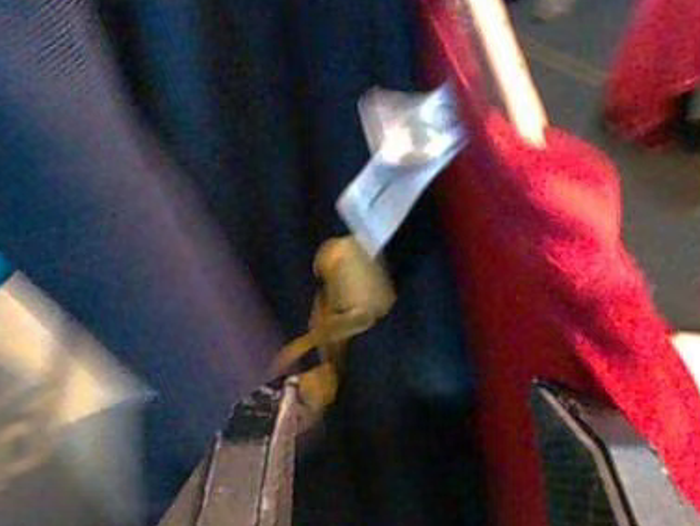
Estimate the camera's range to the spot at pixel 277,420. Measure in inches.
Roughly 4 in.

Is the spot at pixel 634,409 at a shallower depth than the spot at pixel 221,458?
No.

How far does the spot at pixel 539,402 lie from the point of view of this shot? Measure in inches.
Roughly 4 in.

